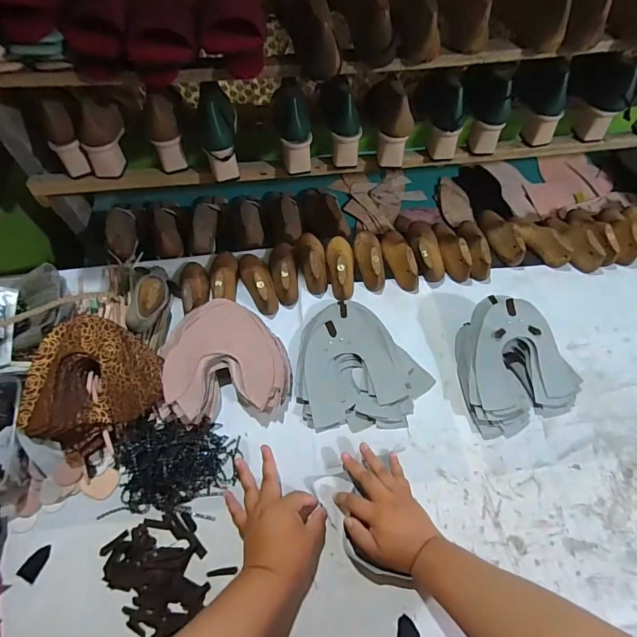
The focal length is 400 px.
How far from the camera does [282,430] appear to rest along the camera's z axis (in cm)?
62.7

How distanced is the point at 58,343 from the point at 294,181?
0.694m

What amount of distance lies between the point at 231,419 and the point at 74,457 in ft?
0.733

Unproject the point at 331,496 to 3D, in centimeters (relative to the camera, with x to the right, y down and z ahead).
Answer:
(1.8, 25.4, 57.0)

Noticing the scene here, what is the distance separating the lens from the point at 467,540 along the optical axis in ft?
1.793

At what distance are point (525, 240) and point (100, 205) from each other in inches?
40.12

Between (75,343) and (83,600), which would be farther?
(75,343)

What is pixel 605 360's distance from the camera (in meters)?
0.680

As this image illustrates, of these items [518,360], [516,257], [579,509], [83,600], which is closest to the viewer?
[83,600]

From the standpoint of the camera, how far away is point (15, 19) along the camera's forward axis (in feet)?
1.580

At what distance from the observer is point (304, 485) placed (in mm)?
583

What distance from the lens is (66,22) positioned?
0.524 m

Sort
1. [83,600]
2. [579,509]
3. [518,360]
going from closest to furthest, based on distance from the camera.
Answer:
[83,600], [579,509], [518,360]

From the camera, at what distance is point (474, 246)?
74.6 centimetres

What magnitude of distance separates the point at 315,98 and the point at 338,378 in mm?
547

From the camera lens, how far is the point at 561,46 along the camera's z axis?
0.620m

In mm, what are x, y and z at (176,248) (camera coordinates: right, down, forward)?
(-316, -155, 888)

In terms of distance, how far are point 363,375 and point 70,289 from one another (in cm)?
56.9

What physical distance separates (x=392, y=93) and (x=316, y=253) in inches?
12.15

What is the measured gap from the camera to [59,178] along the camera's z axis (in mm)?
759

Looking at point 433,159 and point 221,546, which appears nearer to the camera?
point 221,546

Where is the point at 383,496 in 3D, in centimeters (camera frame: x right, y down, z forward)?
(8.6, 23.4, 52.6)

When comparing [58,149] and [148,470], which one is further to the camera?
[58,149]
